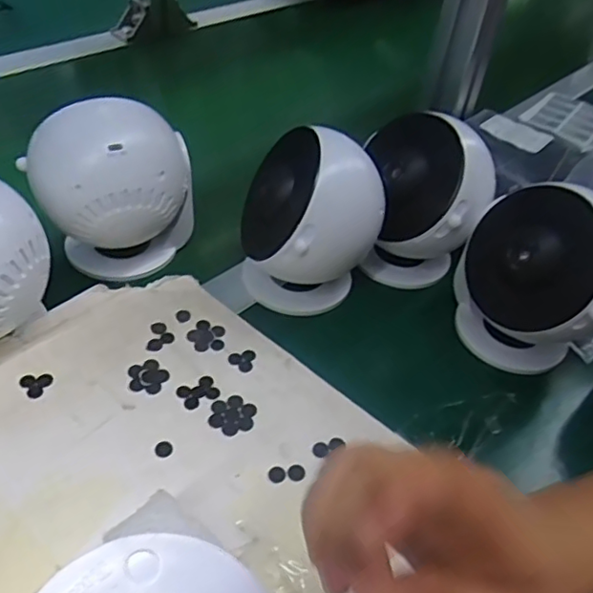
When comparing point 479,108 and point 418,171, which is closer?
point 418,171

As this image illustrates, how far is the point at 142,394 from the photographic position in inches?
15.13

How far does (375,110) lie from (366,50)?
14.1cm

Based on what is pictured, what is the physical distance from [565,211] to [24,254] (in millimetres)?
336

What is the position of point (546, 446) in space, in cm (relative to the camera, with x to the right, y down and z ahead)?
(16.7, 10.0, 39.1)

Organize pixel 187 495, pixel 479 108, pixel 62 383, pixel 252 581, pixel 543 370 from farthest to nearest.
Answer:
pixel 479 108 > pixel 543 370 > pixel 62 383 > pixel 187 495 > pixel 252 581

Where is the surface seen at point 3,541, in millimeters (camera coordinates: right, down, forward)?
(-153, 128, 309)

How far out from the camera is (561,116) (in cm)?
77.8

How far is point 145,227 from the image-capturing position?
0.430 metres

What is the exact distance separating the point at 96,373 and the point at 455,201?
0.273 m

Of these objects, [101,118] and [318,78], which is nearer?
[101,118]

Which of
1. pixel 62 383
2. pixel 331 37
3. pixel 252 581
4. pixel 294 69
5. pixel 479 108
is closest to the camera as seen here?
pixel 252 581

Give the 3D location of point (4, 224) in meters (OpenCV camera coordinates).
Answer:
(-0.164, -0.040, 0.341)

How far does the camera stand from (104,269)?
48.3 centimetres

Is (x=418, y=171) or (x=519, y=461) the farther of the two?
(x=418, y=171)

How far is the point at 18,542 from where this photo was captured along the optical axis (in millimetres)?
309

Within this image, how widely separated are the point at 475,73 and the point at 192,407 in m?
0.391

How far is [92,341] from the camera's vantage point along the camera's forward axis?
0.408 m

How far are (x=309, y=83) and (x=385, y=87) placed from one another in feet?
0.959

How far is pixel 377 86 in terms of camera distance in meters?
1.400

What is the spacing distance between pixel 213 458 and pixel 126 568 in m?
0.173

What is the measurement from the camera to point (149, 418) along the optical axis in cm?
37.1

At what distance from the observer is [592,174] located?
481 millimetres
